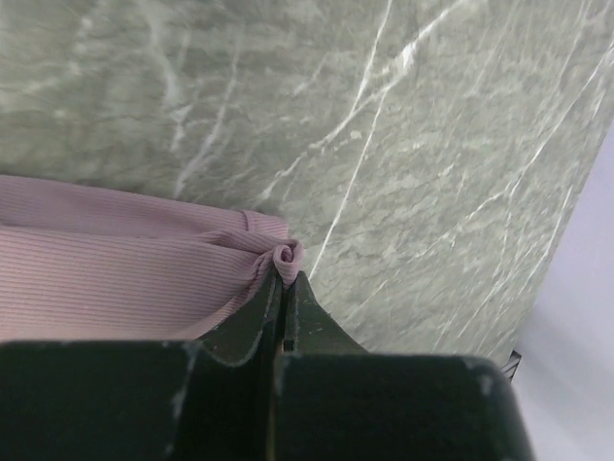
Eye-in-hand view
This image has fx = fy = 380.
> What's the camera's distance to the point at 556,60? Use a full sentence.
The image puts the point at 556,60 at a depth of 32.2 cm.
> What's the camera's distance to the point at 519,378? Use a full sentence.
The image puts the point at 519,378 at a depth of 64.6 cm.
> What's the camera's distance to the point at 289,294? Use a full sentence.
The image puts the point at 289,294 at a depth of 11.8 cm.
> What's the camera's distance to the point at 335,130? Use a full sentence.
The image puts the point at 335,130 at a depth of 22.1 cm.
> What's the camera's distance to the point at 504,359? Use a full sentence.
The image puts the point at 504,359 at a depth of 59.9 cm.
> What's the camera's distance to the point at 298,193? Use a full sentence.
The image puts the point at 298,193 at a depth of 22.4 cm.
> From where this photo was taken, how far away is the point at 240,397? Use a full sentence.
The point at 240,397 appears at a camera distance of 5.0 cm.
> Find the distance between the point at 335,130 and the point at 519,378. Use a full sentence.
From the point at 335,130 to the point at 519,378 it is 63.1 cm.
